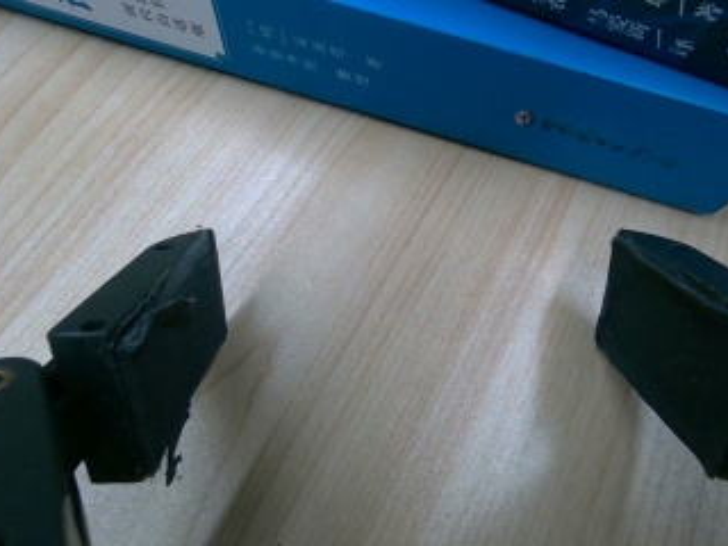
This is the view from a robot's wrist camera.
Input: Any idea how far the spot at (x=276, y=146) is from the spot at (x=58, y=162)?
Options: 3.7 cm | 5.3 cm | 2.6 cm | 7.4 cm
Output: 5.3 cm
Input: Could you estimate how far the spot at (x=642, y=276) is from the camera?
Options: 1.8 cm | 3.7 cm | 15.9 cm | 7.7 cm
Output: 7.7 cm
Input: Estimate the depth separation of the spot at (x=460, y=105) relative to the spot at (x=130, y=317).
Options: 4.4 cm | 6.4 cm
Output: 4.4 cm
